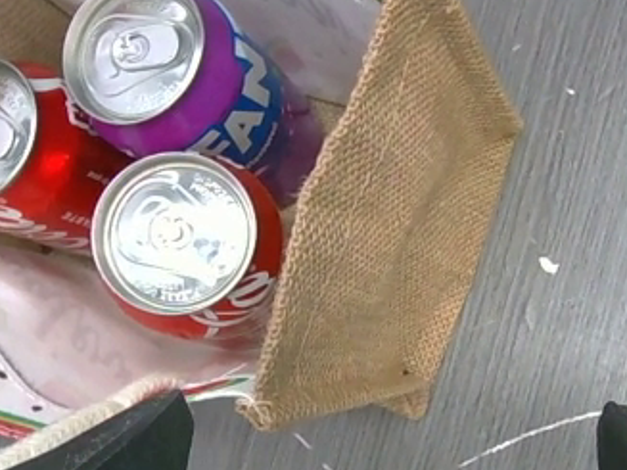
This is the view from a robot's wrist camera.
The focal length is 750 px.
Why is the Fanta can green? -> The Fanta can is actually purple, with a blue patch behind its white lettering.
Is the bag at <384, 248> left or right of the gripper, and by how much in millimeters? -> 4 to the left
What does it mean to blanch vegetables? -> Boil them briefly, then cool them in ice water
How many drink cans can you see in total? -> Three cans
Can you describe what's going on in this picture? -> A few soda cans are standing in an open bag with a coarse, woven tan side. The bag rests on a grey surface with some pale marks on it, and dark gripper fingers poke in at the bottom edge.
